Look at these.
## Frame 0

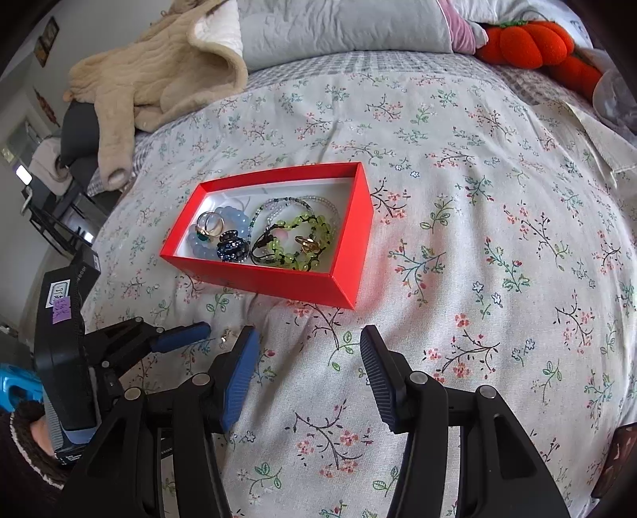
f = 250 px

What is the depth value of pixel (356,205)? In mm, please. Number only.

157

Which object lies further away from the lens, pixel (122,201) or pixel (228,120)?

pixel (122,201)

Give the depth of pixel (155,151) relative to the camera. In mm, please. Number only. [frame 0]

524

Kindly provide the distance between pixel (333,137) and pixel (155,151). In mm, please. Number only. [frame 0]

541

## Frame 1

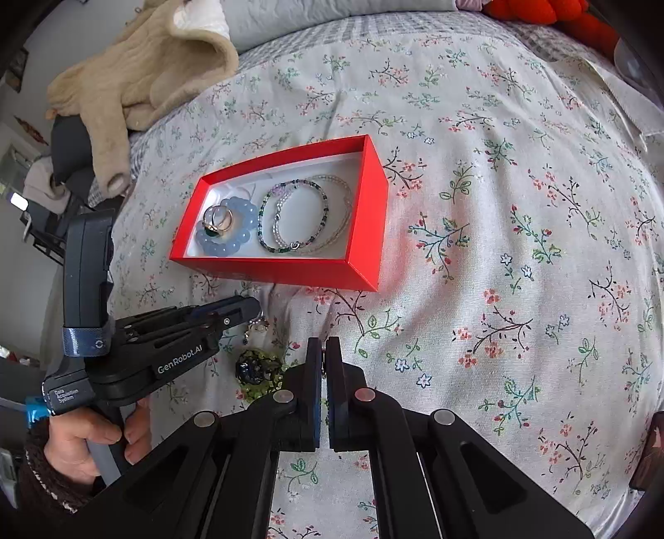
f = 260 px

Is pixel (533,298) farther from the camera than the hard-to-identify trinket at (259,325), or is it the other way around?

hard-to-identify trinket at (259,325)

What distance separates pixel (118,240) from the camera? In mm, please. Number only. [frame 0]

359

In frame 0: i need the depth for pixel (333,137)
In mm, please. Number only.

293

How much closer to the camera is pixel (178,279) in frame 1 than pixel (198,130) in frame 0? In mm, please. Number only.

174

